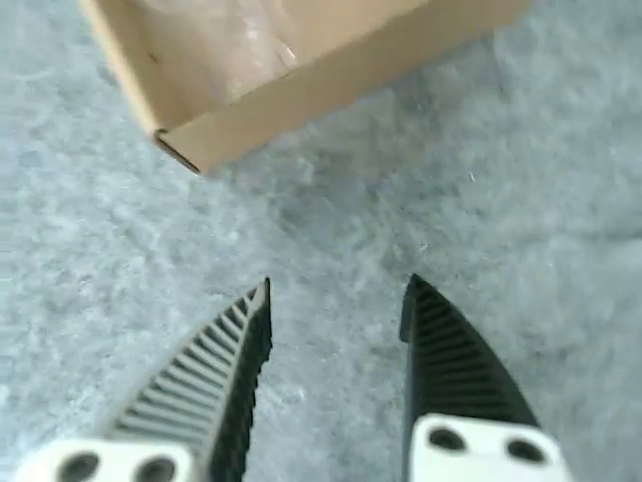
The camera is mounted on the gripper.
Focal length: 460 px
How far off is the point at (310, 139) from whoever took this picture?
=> 17.2 centimetres
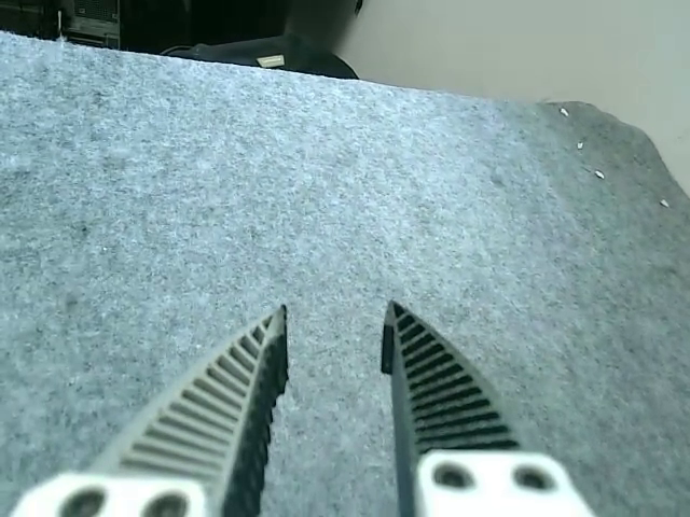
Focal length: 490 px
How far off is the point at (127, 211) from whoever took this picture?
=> 23.0 centimetres
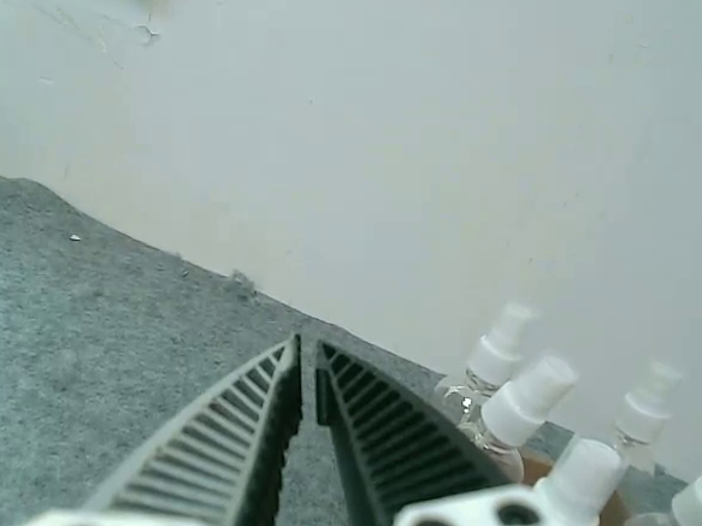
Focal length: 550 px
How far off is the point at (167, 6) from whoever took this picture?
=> 45.1 centimetres
